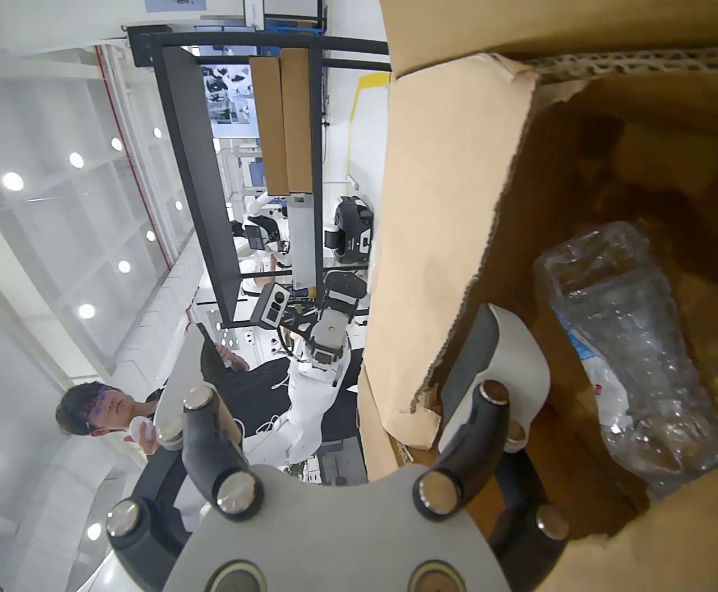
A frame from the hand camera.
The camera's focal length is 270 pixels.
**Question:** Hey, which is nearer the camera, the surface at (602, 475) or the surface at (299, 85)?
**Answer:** surface at (602, 475)

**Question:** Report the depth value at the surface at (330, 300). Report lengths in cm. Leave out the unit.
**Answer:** 37.8

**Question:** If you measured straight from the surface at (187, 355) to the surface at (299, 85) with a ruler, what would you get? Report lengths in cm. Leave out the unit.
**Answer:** 69.5

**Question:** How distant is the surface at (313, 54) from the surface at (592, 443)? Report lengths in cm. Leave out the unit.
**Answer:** 76.3

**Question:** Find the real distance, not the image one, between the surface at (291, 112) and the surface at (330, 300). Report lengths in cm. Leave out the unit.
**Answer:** 50.5

